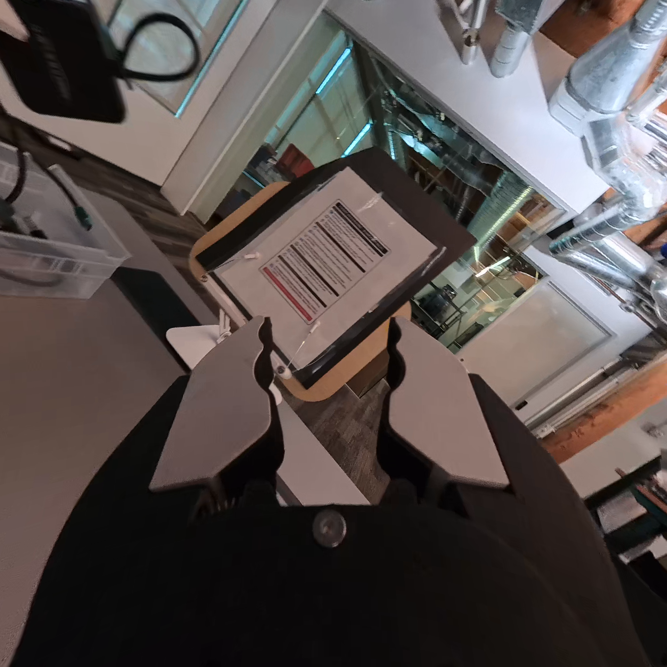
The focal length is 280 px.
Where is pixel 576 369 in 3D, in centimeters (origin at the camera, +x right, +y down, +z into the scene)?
(292.2, 43.6, 336.0)

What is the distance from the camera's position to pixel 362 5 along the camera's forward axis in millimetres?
2498

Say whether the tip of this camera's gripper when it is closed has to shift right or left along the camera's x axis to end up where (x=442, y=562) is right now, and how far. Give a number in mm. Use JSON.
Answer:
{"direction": "right", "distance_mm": 19}

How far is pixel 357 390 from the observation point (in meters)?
2.901

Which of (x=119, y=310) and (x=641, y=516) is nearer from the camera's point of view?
(x=119, y=310)

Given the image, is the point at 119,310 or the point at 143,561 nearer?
the point at 143,561

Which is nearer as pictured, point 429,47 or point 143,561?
point 143,561

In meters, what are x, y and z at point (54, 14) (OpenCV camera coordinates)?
(-0.165, -0.189, 0.165)

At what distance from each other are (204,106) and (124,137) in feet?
2.727

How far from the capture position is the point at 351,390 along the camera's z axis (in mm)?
2937

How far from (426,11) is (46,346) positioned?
3576 mm

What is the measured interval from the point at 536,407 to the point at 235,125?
4710 mm

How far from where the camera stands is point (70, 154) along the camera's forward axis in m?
2.247

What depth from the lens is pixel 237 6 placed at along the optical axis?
2480mm

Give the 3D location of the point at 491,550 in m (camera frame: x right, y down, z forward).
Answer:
(0.027, 0.037, 0.047)

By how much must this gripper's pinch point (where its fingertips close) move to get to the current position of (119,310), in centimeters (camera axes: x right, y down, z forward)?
(-35.1, -3.1, 31.5)

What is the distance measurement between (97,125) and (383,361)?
3.249 meters

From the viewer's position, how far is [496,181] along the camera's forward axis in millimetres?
3692

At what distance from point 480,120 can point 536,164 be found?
1.914 ft

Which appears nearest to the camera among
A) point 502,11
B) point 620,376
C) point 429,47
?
point 502,11

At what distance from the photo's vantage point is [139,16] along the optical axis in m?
2.111

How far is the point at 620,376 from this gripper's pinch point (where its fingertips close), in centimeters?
507.7

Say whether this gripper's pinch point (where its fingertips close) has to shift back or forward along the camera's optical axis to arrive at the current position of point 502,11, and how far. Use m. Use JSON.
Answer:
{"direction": "forward", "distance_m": 1.668}

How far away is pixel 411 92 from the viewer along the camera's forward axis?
3148 mm

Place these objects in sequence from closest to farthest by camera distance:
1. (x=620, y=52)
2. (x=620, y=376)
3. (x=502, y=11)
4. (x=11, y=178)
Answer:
(x=11, y=178)
(x=620, y=52)
(x=502, y=11)
(x=620, y=376)

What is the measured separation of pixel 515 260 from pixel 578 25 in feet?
7.097

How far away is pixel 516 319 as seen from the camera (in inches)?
139.07
